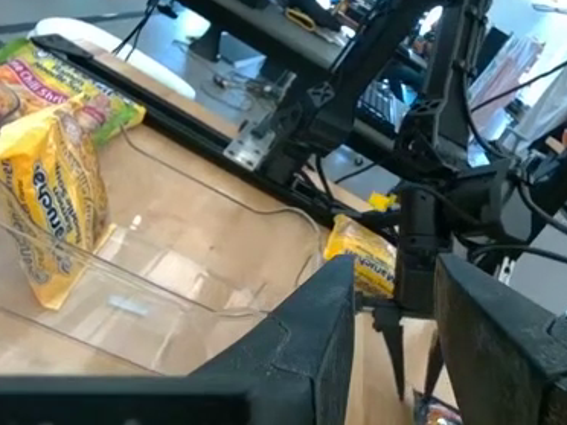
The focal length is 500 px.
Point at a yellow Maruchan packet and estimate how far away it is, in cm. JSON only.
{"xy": [43, 154], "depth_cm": 35.5}
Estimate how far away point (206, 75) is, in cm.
348.9
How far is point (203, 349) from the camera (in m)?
0.423
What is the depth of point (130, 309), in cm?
41.2
